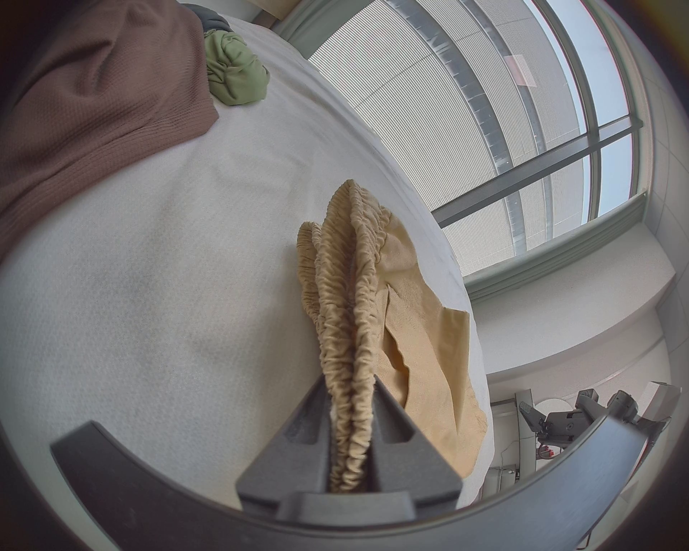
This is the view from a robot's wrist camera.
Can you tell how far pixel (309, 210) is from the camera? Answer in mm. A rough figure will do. 159 millimeters.
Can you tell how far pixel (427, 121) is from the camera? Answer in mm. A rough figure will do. 844 millimeters.
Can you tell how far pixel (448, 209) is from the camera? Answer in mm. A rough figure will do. 1249 millimeters.
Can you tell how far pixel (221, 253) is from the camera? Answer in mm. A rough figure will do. 90 millimeters.
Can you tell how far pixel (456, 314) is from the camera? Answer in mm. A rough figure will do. 250 millimeters.
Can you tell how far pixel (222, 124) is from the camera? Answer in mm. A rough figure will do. 114 millimeters.
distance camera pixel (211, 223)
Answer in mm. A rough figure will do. 90 millimeters.
